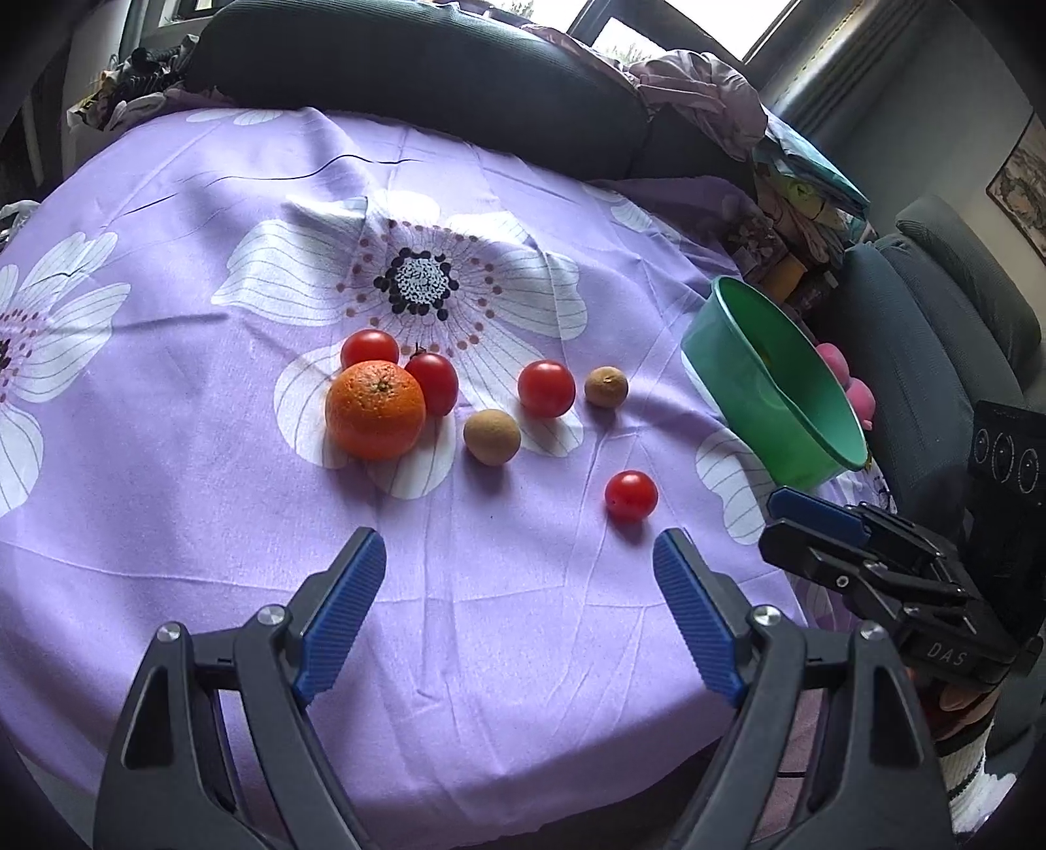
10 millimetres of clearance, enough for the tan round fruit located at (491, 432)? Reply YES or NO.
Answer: NO
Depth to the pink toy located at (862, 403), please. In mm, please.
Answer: about 513 millimetres
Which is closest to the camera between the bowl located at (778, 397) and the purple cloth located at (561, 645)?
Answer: the purple cloth
